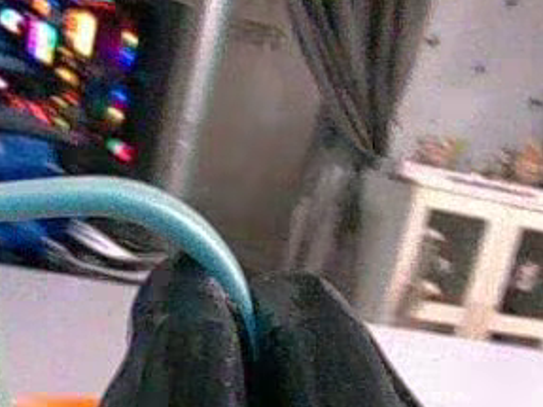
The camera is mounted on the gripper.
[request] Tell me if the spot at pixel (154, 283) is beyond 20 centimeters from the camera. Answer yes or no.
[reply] No
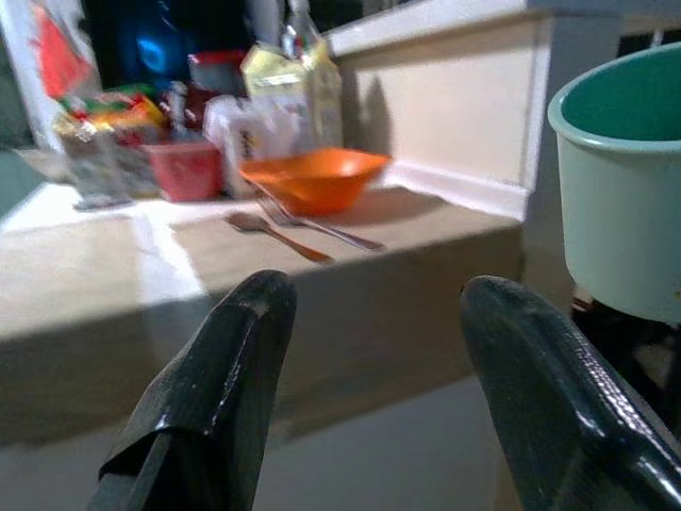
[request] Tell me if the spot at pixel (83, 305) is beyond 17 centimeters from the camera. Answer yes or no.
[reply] Yes
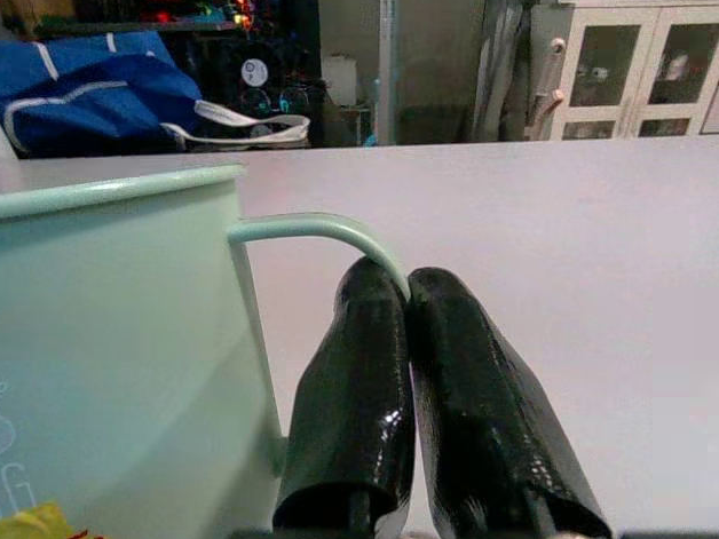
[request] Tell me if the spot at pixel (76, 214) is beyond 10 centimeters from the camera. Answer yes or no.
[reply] No
